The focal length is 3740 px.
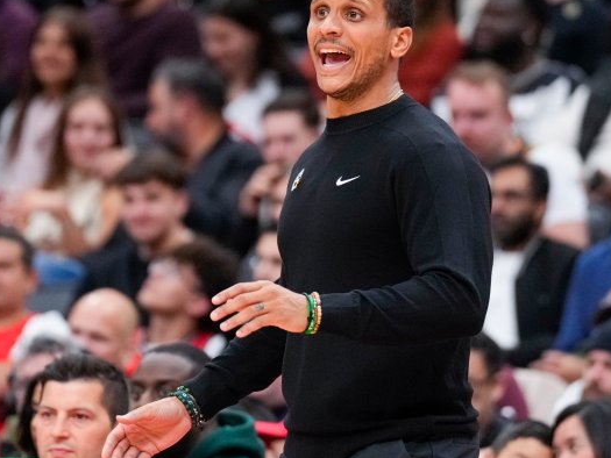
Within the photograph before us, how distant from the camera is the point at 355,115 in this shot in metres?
7.98

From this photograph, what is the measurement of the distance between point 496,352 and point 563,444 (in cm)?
246

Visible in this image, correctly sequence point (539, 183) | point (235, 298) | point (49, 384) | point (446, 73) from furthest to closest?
point (446, 73)
point (539, 183)
point (49, 384)
point (235, 298)

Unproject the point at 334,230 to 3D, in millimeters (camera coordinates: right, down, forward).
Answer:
(60, 4, 7777)

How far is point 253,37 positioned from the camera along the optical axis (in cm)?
2117

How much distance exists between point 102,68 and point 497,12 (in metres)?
2.30

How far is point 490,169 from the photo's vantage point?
17841 millimetres

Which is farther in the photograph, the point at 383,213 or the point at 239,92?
the point at 239,92

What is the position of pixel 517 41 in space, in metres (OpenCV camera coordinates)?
(1.15, -1.02, 20.35)

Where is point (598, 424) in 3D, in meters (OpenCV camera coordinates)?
(0.93, 0.62, 11.87)

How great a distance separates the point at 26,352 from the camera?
14.4m

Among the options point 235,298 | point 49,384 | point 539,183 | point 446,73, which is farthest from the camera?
point 446,73

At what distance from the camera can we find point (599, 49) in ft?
70.8

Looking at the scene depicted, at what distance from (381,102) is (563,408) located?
4.66 m

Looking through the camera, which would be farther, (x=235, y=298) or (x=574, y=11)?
(x=574, y=11)

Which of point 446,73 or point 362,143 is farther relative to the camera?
point 446,73

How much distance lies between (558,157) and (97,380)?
7.39 meters

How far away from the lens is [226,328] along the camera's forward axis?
283 inches

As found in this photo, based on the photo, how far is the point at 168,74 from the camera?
19734 mm

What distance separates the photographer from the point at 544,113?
19.9m

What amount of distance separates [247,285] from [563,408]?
5.55 metres

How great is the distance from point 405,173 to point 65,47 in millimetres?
12976

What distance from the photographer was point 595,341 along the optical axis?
14.6m
